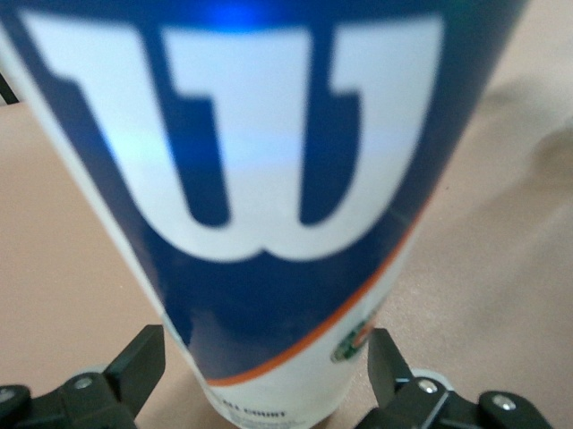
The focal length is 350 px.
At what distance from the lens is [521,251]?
0.808 ft

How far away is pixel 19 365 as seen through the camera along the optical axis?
0.19m

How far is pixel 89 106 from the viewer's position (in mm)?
60

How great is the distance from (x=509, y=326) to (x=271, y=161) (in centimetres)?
21.5

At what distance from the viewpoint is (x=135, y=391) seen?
0.12 m

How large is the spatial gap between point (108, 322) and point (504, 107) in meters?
0.42

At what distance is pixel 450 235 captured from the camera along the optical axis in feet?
0.84

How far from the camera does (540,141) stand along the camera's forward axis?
333mm

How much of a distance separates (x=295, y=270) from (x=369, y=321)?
0.181 ft

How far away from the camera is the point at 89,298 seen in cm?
22.1

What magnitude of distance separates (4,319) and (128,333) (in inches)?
3.12

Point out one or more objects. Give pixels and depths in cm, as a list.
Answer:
- can (286,179): 6.5 cm

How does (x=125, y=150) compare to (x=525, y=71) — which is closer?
(x=125, y=150)

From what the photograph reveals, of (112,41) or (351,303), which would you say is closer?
(112,41)

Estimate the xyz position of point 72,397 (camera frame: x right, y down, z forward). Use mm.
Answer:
(-63, 52, 100)

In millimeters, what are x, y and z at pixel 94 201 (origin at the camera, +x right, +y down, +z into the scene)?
(-157, -14, 278)

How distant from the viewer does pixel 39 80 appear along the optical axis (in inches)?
2.39

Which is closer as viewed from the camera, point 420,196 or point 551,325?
point 420,196
